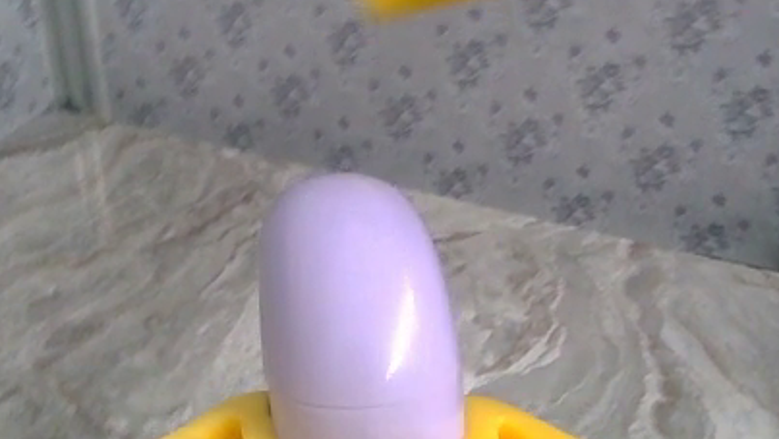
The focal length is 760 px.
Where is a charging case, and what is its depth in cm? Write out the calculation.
Location: (358, 378)
Edges: (270, 398), (460, 365)
Size in the image = √((460 - 270)² + (398 - 365)²) = 193 px
Actual size ≈ 2.0 cm
Distance from the camera = focal length · actual size / size in the image = 760 · 2.0 / 193 = 7.9 cm
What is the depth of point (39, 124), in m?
0.752
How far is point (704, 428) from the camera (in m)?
0.456
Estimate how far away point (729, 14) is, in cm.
58.4
